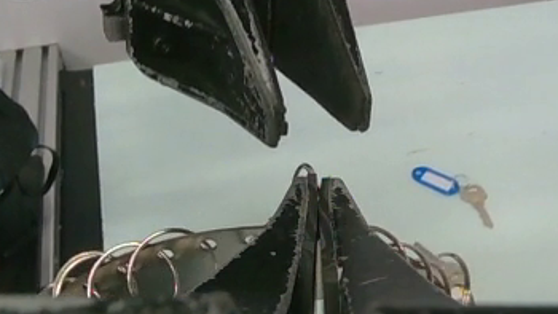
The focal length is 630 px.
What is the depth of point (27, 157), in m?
0.483
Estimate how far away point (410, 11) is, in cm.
90.3
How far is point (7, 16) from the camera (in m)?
0.737
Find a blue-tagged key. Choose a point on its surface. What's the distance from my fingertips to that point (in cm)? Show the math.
Where the fingertips would meet: at (319, 190), depth ≈ 14.9 cm
Blue-tagged key: at (424, 176), depth ≈ 61.6 cm
Ahead = object depth − fingertip depth = 61.6 − 14.9 = 46.7 cm
Right of the fingertips ≈ 10.0 cm
Down from the fingertips ≈ 3.8 cm
Straight-line distance = √(ahead² + right² + down²) = √(46.7² + 10.0² + 3.8²) = 47.9 cm
